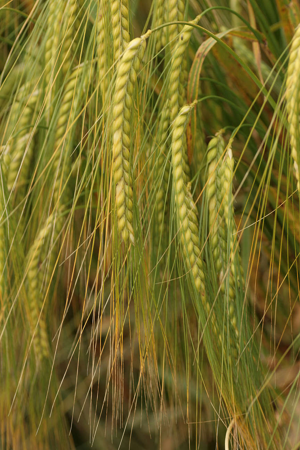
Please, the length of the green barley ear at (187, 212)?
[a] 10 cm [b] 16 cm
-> a
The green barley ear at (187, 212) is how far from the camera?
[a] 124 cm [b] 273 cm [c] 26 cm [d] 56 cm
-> c
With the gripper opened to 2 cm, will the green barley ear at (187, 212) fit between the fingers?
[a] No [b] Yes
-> b
